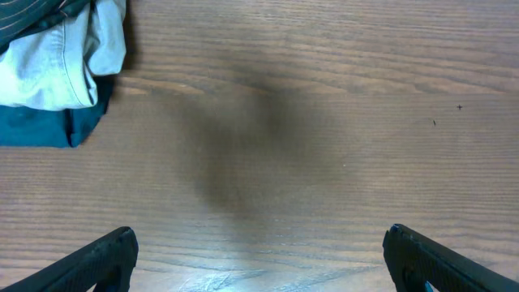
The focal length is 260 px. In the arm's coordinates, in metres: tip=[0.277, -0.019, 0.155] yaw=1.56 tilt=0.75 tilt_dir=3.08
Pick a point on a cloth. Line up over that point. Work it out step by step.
Cloth: pixel (53, 61)
Where the gripper would land: (251, 231)
Offset right in the picture ≈ -0.173 m
Offset up in the picture ≈ 0.137 m
Picture right, in the arm's axes = (cos(yaw), sin(yaw)) = (cos(1.56), sin(1.56)) = (0.011, 1.000)
Picture up, in the arm's axes = (-sin(yaw), cos(yaw)) = (-1.000, 0.011)
Move = offset right * picture right + offset up * picture up = -0.173 * (0.011, 1.000) + 0.137 * (-1.000, 0.011) = (-0.139, -0.171) m
Goal = tip + move = (0.277, -0.019) + (-0.139, -0.171) = (0.138, -0.190) m
Length of the move = sqrt((-0.139)^2 + (-0.171)^2) = 0.220 m
Lined up already (within 0.02 m)? 0.220 >= 0.02, so no
